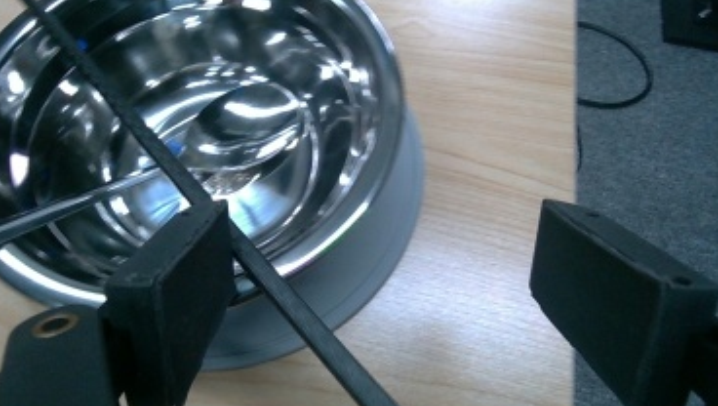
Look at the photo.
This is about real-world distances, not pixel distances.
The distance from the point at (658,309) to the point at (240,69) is 6.2 inches.
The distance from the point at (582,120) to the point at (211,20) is 38.2 inches.
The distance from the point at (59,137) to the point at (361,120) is 4.2 inches.
